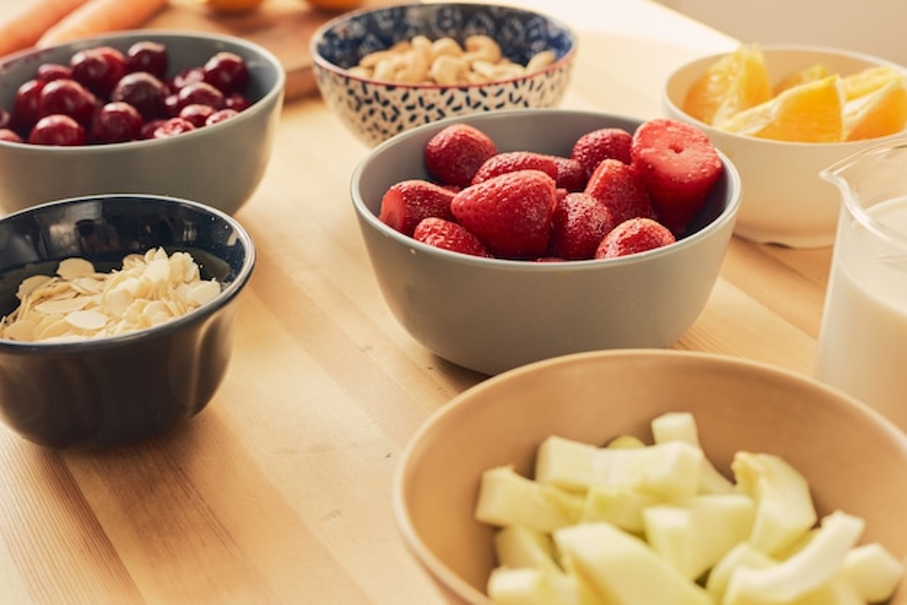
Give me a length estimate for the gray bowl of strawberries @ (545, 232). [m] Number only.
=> 0.138
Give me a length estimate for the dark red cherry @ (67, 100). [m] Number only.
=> 0.025
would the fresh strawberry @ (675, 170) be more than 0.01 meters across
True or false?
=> True
